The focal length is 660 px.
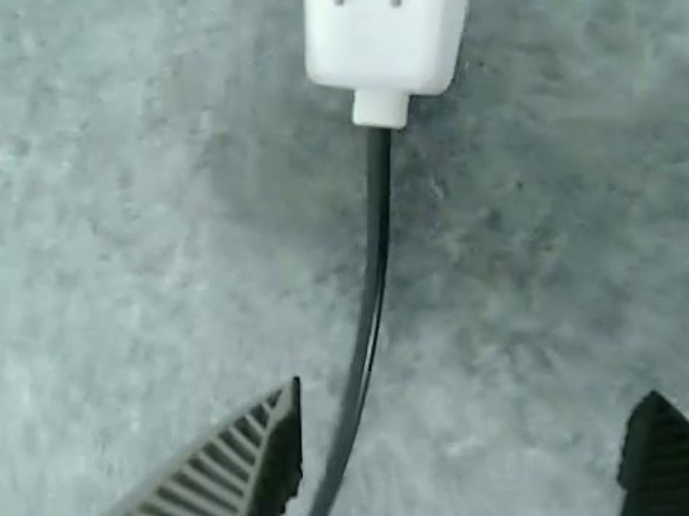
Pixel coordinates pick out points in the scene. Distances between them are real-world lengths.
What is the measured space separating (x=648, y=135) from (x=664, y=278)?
3.1 cm

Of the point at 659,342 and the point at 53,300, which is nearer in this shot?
the point at 659,342

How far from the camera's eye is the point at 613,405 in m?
0.15

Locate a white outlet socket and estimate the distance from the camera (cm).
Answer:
(386, 6), 13.4 cm

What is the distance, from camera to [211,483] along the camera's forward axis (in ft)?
0.31

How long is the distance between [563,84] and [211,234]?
102mm

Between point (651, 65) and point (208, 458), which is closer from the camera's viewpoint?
point (208, 458)

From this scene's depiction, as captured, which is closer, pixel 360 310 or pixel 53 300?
pixel 360 310

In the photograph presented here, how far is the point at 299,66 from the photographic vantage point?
0.551 feet

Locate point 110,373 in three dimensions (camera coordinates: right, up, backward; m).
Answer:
(-0.076, -0.037, -0.216)

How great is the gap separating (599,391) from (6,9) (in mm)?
201

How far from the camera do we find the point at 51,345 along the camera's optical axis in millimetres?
226

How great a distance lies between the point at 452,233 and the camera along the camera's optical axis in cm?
15.8

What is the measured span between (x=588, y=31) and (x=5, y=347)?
211 mm

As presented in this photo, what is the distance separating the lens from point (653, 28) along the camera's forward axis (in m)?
0.14

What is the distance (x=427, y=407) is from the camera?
0.17m

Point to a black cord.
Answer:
(370, 275)

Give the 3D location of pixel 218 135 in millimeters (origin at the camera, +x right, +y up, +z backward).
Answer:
(-34, 33, -182)

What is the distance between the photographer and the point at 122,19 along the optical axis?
18.8 cm
